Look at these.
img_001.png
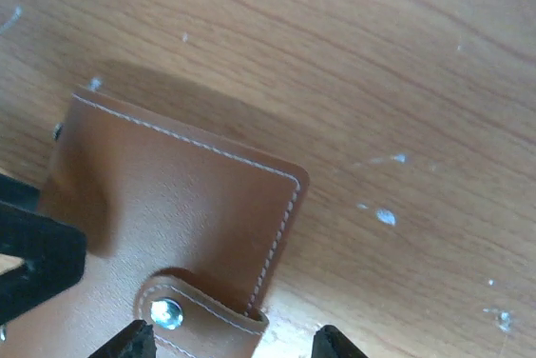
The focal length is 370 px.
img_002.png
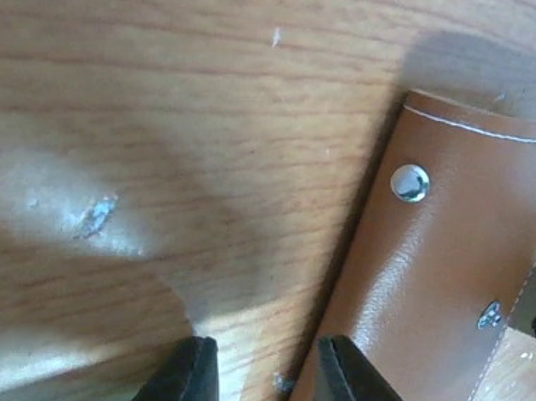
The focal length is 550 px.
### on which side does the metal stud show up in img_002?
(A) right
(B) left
(A) right

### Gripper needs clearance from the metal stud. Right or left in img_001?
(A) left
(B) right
(B) right

